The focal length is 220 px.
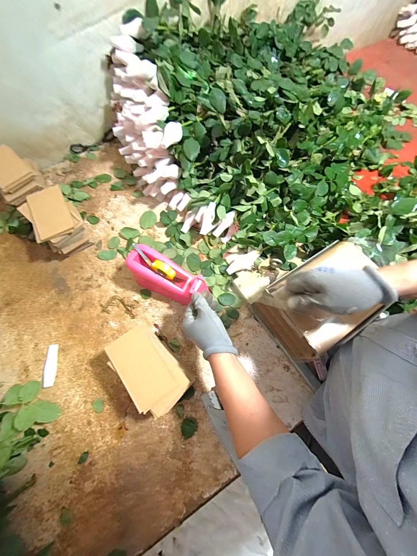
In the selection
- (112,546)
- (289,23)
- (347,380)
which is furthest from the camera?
(289,23)

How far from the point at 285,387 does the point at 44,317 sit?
23.88 inches

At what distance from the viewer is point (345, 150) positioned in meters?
0.636

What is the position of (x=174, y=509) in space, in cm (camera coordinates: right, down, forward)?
(-6.6, 44.4, 42.3)

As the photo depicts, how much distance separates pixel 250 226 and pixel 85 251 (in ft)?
1.546

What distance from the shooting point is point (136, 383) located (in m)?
0.408

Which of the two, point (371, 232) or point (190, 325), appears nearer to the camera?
point (190, 325)

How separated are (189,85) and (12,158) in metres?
0.497

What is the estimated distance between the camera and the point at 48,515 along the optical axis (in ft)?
1.376

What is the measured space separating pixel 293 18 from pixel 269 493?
48.18 inches

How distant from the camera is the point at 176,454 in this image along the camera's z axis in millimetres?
457

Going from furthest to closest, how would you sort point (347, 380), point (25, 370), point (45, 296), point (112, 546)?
point (45, 296) → point (25, 370) → point (112, 546) → point (347, 380)

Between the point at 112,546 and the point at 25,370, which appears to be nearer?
the point at 112,546

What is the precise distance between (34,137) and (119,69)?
31.4 cm

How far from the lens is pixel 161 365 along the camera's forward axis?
1.397ft

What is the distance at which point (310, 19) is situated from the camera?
2.460 feet

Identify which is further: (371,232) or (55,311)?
(55,311)

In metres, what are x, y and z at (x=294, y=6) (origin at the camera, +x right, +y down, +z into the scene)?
(0.285, -0.896, 0.731)

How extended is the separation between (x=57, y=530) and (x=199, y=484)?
268 mm

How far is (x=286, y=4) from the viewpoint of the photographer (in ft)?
2.371

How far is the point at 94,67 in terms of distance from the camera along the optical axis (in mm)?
597

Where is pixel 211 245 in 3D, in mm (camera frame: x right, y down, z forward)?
(9, -92, 633)

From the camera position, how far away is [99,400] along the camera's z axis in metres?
0.491
